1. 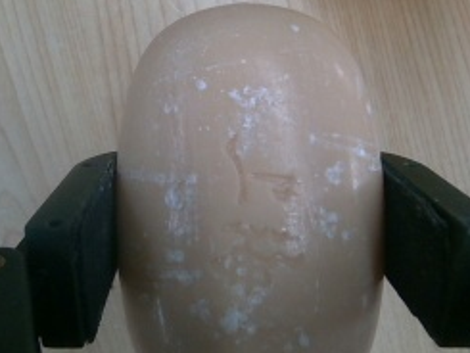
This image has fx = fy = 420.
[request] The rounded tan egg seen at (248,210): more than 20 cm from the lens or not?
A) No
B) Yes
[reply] A
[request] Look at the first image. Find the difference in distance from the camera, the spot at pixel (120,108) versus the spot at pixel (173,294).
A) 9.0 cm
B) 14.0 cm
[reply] A
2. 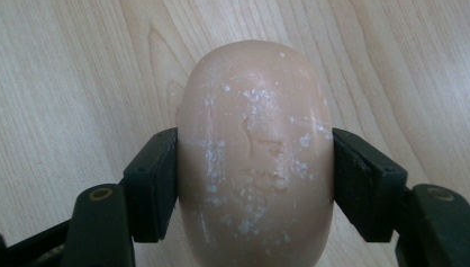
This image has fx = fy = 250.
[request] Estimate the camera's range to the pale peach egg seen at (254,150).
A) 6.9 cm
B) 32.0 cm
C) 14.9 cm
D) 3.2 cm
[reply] A
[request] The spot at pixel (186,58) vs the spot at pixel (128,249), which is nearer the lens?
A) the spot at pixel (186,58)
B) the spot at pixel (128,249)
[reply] B
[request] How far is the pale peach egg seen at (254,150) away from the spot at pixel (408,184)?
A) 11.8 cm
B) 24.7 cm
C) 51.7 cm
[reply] A
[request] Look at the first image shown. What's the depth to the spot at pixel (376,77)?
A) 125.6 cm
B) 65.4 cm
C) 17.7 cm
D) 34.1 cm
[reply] C
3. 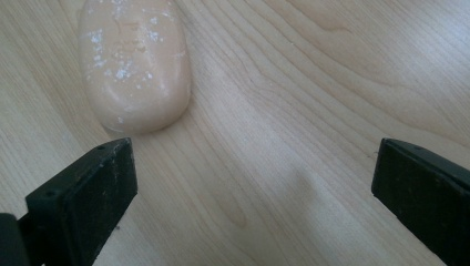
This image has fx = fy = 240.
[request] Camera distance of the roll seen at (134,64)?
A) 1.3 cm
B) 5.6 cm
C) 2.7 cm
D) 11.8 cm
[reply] D
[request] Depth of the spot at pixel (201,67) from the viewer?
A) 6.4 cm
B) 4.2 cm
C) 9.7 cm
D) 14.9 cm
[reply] D
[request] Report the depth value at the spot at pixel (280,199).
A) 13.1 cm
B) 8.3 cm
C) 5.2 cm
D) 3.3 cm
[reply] A
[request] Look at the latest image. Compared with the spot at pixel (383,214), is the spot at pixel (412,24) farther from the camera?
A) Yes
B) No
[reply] A
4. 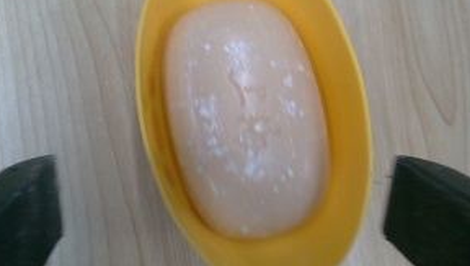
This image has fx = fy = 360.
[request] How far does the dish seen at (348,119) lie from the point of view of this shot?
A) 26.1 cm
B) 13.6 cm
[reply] B
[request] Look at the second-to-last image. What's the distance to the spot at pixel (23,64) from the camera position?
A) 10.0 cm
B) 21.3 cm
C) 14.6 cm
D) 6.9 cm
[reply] C
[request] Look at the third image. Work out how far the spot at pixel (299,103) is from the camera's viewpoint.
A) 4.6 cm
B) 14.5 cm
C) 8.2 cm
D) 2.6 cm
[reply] B
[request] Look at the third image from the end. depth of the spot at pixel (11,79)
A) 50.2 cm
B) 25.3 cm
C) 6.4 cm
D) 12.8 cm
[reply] D
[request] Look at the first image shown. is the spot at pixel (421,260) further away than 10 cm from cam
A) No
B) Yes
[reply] A
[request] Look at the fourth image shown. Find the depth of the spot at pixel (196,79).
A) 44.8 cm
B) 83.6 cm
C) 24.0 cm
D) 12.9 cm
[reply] D
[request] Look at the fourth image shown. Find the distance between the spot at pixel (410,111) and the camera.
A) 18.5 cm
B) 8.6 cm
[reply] A
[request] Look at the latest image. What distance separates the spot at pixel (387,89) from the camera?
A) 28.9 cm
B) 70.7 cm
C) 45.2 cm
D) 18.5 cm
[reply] D
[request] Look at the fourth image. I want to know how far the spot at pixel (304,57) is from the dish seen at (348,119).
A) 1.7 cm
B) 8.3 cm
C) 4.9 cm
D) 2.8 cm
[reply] D
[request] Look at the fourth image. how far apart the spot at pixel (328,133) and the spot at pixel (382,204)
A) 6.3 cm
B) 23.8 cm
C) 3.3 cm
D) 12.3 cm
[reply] A
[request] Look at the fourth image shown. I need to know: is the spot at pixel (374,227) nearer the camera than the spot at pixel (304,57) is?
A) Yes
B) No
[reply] B
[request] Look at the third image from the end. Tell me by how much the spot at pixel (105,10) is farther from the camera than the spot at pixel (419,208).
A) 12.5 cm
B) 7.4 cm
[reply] B
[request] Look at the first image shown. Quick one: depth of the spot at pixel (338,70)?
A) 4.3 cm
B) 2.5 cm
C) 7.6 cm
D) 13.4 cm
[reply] C
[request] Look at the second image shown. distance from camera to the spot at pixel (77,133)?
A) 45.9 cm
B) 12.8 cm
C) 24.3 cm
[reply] B
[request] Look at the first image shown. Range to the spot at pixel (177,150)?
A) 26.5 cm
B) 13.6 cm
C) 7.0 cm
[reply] C
